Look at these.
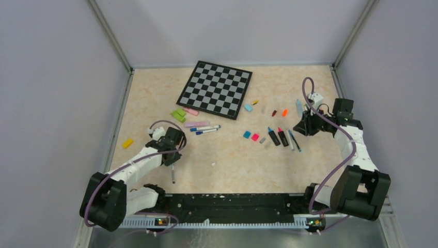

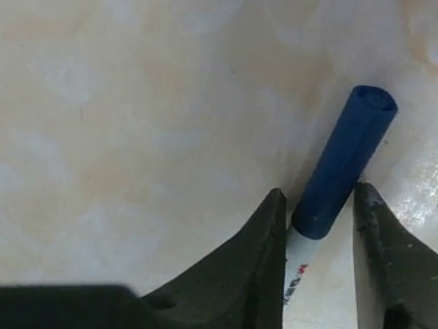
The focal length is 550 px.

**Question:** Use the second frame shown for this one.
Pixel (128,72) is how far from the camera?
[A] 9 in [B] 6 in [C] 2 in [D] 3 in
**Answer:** B

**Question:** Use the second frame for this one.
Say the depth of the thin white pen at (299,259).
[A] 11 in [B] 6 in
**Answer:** B

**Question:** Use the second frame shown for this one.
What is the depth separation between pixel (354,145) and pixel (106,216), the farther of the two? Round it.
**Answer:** 1 in

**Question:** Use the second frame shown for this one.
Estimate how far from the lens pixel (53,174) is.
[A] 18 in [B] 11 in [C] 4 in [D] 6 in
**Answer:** D

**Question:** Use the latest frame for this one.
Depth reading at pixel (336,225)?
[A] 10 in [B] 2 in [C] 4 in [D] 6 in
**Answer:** D

